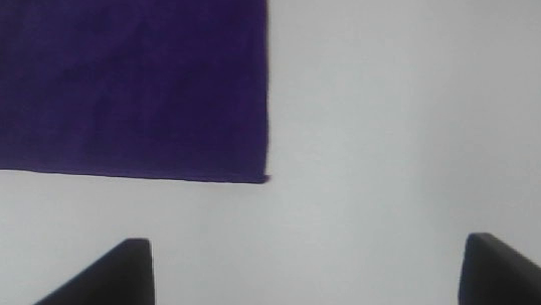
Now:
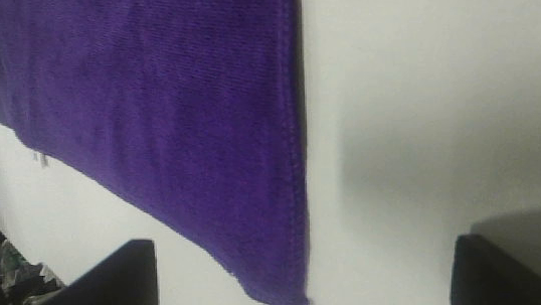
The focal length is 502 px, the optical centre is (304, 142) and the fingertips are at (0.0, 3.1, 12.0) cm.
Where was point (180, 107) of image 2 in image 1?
[175, 80]
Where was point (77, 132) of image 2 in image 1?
[36, 133]
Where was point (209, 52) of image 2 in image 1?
[205, 43]
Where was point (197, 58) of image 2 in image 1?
[195, 48]
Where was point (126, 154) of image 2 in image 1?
[103, 133]
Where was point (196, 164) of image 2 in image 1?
[182, 117]
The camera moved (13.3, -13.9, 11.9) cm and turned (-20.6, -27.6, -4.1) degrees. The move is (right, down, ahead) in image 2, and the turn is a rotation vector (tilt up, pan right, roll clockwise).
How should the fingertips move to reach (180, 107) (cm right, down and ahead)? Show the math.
In image 1: (175, 80)
Lens distortion: small
Without the rotation = (175, 80) rotated by (20.6, 27.6, 4.1) degrees = (436, -125)
Parallax in x = 436 − 180 = 256 px
Pixels from centre = 436 − 304 = 132 px
Depth = (focal length × move right − pixels from centre × move ahead) / parallax = (502 × 13.3 − 132 × 11.9) / 256 = (6676.6 − 1570.8) / 256 = 5105.8 / 256 = 19.9 cm
Right of the camera = (x − centre x) × depth / focal length = (180 − 304) × 19.9 / 502 = -4.9 cm
Down from the camera = (y − centre y) × depth / focal length = (107 − 142) × 19.9 / 502 = -1.4 cm
Offset = (right, down, depth) − fingertips = (-4.9, -1.4, 19.9) − (0.0, 3.1, 12.0) = (-4.9, -4.5, 7.9) cm
Between the fingers? no
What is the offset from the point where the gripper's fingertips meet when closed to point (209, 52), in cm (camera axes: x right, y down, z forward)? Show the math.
In image 1: (205, 43)
Lens distortion: small
Without the rotation = (205, 43) rotated by (20.6, 27.6, 4.1) degrees = (475, -177)
Parallax in x = 475 − 209 = 266 px
Pixels from centre = 475 − 304 = 171 px
Depth = (focal length × move right − pixels from centre × move ahead) / parallax = (502 × 13.3 − 171 × 11.9) / 266 = (6676.6 − 2034.9) / 266 = 4641.7 / 266 = 17.4 cm
Right of the camera = (x − centre x) × depth / focal length = (209 − 304) × 17.4 / 502 = -3.3 cm
Down from the camera = (y − centre y) × depth / focal length = (52 − 142) × 17.4 / 502 = -3.1 cm
Offset = (right, down, depth) − fingertips = (-3.3, -3.1, 17.4) − (0.0, 3.1, 12.0) = (-3.3, -6.2, 5.4) cm
Between the fingers? no
